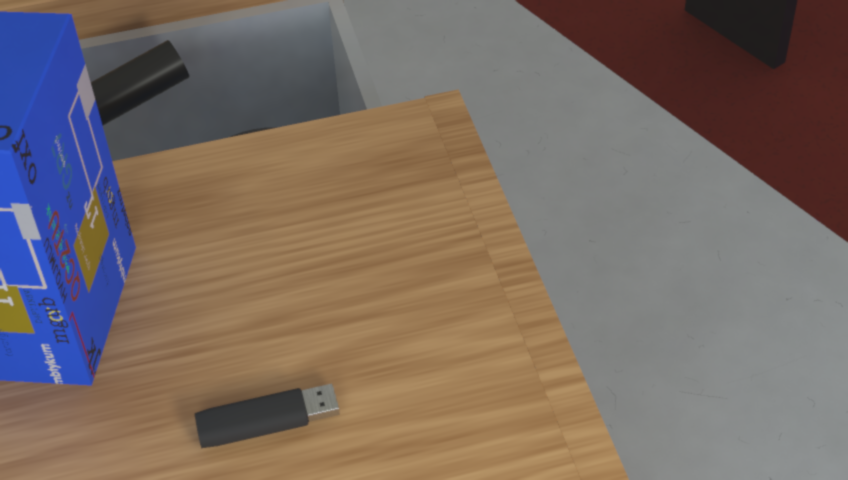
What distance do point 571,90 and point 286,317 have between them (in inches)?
26.35

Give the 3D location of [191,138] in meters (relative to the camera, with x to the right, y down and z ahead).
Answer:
(-0.136, -0.059, 0.812)

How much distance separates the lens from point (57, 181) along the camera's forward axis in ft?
1.591

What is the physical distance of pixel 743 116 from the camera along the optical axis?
2.476 metres

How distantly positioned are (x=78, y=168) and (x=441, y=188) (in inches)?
6.40

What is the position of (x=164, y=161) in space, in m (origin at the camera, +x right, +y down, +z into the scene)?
(-0.115, -0.035, 0.617)

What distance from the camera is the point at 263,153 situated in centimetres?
61.8

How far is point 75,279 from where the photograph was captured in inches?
19.99

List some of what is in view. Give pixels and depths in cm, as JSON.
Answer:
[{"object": "plug", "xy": [265, 415], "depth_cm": 50.9}]

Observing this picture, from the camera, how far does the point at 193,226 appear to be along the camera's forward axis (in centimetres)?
58.9

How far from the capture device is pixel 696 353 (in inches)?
38.63

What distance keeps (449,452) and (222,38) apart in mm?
344

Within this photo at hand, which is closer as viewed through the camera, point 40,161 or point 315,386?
point 40,161

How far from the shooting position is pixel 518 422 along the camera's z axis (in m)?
0.514

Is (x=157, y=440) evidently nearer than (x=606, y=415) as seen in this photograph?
Yes

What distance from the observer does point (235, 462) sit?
50.6cm

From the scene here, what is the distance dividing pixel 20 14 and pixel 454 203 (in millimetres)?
196

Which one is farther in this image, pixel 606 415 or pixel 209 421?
pixel 606 415
